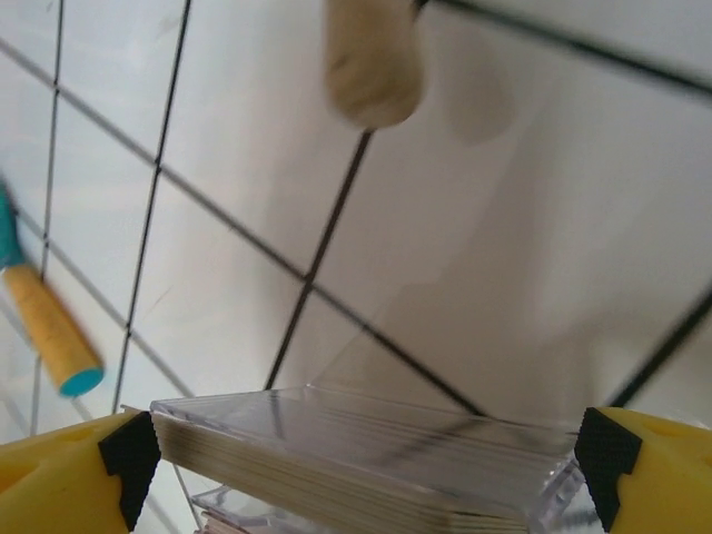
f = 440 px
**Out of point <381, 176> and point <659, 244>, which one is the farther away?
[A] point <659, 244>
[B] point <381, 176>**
[B] point <381, 176>

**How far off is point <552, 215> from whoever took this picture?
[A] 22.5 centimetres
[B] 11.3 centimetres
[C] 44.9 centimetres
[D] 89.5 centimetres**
[B] 11.3 centimetres

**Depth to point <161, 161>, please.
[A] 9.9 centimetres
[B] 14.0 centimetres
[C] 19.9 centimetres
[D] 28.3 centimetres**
[C] 19.9 centimetres

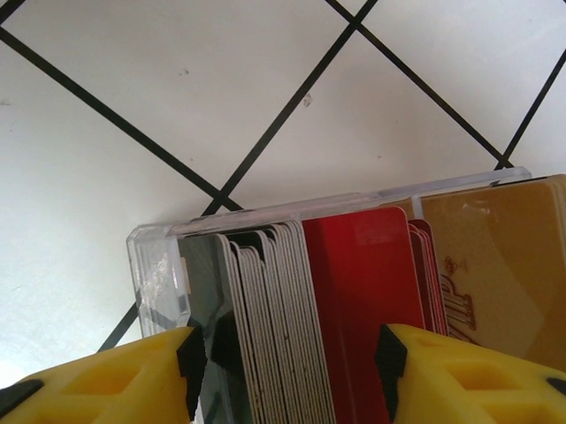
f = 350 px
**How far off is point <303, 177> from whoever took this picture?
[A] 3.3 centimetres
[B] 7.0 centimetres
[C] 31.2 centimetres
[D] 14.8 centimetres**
[D] 14.8 centimetres

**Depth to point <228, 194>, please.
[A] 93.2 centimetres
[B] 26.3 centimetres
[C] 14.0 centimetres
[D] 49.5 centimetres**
[C] 14.0 centimetres

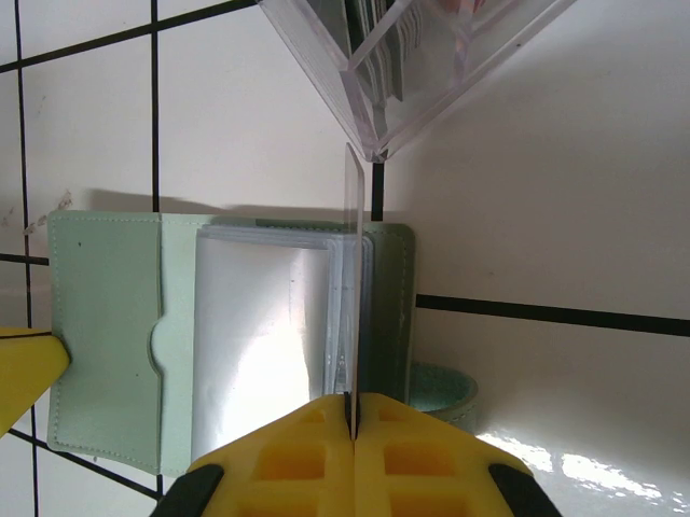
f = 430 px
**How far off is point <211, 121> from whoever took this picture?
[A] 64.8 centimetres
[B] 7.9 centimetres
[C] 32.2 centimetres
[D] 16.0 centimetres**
[D] 16.0 centimetres

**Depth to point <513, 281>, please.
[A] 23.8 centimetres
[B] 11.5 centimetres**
[B] 11.5 centimetres

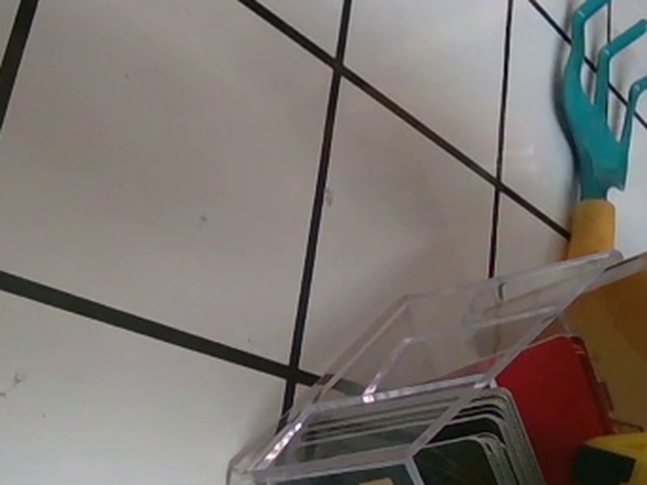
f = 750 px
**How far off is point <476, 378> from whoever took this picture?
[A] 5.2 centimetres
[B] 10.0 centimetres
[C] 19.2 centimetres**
[C] 19.2 centimetres

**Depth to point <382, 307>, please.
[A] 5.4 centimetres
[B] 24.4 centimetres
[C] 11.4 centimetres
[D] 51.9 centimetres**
[B] 24.4 centimetres

